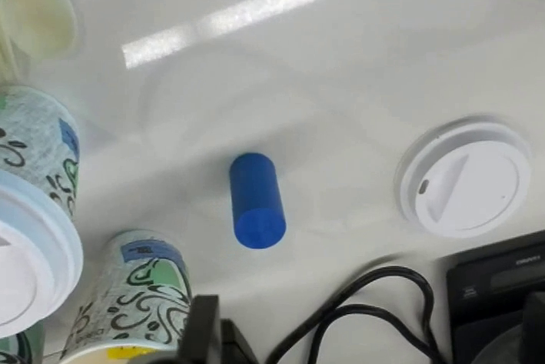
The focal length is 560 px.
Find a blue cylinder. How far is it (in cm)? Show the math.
Pixel: (255, 195)
Endpoints: (232, 203), (280, 199)
Span in pixels = sqrt((280 - 232)^2 + (203 - 199)^2) = 48 px
Actual span: about 2.8 cm
Distance from the camera = focal length * actual span / span in pixels = 560 * 2.8 / 48 = 32.7 cm
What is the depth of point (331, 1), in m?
0.298
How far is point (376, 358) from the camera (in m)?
0.487
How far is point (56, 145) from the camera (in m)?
0.282
